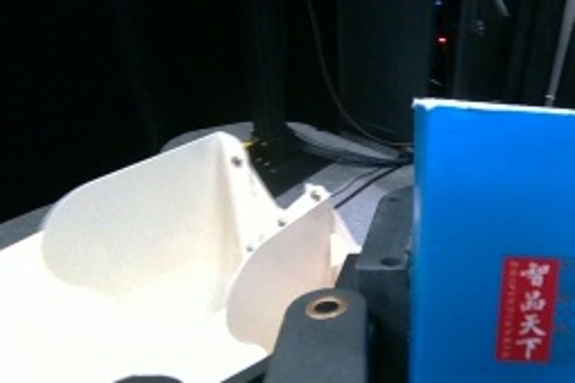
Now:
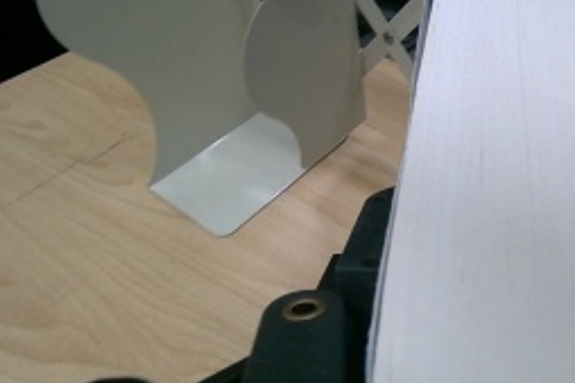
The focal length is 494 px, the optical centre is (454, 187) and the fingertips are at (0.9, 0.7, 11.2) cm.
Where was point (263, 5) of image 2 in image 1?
[250, 258]
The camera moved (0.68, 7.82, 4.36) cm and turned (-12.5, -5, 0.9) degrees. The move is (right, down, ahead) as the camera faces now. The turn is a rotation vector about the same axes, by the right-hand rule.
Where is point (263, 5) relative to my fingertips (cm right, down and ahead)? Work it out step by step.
Same point in image 1: (250, 258)
Lens distortion: small
Without the rotation = (250, 258) rotated by (12.5, 5, -0.9) degrees = (301, 152)
Parallax in y = 152 − 5 = 147 px
Pixels from centre = 152 − 187 = -35 px
Depth = (focal length × move down − pixels from centre × move ahead) ÷ parallax = (494 × 7.82 − (-35) × 4.36) ÷ 147 = (3863.08 − (-152.6)) ÷ 147 = 4015.68 ÷ 147 = 27.3 cm
Right of the camera = (x − centre x) × depth ÷ focal length = (263 − 454) × 27.3 ÷ 494 = -10.6 cm
Down from the camera = (y − centre y) × depth ÷ focal length = (5 − 187) × 27.3 ÷ 494 = -10.1 cm
Offset = (right, down, depth) − fingertips = (-10.6, -10.1, 27.3) − (0.9, 0.7, 11.2) = (-11.5, -10.8, 16.1) cm
Would closing now pinch that exact spot? no
